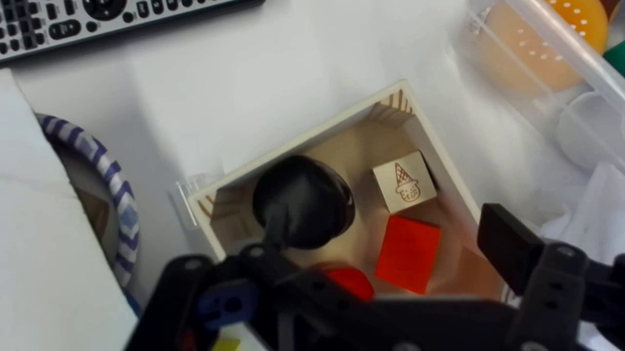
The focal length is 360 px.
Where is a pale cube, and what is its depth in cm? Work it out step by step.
Pixel: (405, 182)
Opposite edges: (380, 192), (429, 172)
Size in the image = √((429 - 380)² + (192 - 172)²) = 53 px
Physical size ≈ 3.1 cm
Depth = focal length · physical size / size in the image = 360 · 3.1 / 53 = 21.1 cm
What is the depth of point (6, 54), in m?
0.231
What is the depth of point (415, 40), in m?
0.237
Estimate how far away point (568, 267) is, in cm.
10.6
